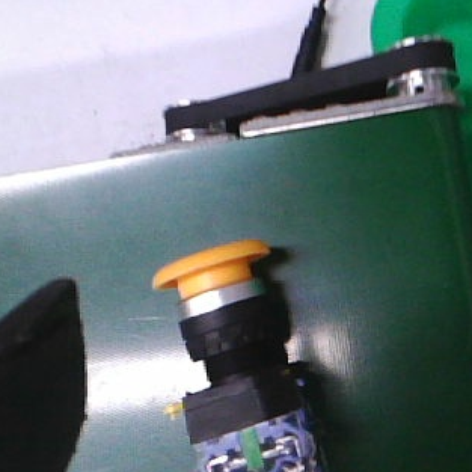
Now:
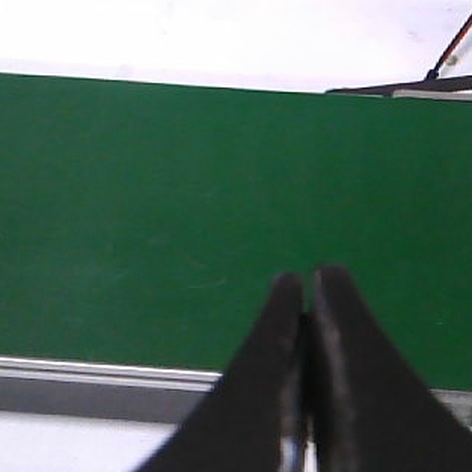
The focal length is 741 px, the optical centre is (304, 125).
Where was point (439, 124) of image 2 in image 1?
[314, 165]
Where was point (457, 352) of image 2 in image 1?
out of view
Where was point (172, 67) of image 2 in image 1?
out of view
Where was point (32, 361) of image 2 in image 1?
out of view
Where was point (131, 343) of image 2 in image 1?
out of view
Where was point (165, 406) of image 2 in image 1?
out of view
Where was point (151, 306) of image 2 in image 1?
out of view
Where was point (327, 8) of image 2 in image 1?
out of view
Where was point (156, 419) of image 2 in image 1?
out of view
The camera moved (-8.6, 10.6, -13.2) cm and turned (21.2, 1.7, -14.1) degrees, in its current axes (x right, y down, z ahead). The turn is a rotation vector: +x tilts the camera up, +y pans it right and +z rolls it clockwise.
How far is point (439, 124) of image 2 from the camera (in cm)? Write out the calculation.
In image 1: (314, 165)
Lens distortion: small
With the camera's turn undone = (314, 165) rotated by (-21.2, -1.7, 14.1) degrees = (245, 455)
Parallax in y = 455 − 124 = 331 px
Pixels from centre = 455 − 125 = 330 px
Depth = (focal length × move down − pixels from centre × move ahead) / parallax = (741 × 10.6 − 330 × (-13.2)) / 331 = (7854.6 − (-4356)) / 331 = 12210.6 / 331 = 36.9 cm
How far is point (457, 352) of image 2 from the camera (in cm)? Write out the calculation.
In image 1: out of view, so can't triangulate
Depth by eye ≈ 29.8 cm
